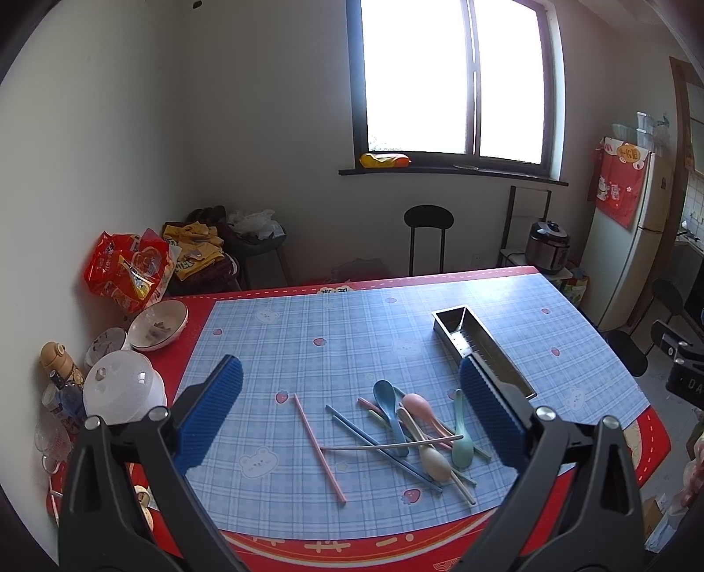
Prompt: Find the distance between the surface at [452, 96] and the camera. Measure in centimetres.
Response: 120.2 centimetres

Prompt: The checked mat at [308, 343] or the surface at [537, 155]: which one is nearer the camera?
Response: the checked mat at [308, 343]

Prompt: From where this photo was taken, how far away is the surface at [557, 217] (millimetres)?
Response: 1510 millimetres

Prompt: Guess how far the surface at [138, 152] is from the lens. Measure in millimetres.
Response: 699 millimetres

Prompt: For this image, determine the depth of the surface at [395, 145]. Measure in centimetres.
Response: 135.2 centimetres

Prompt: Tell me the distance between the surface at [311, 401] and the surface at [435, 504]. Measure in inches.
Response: 11.2 inches

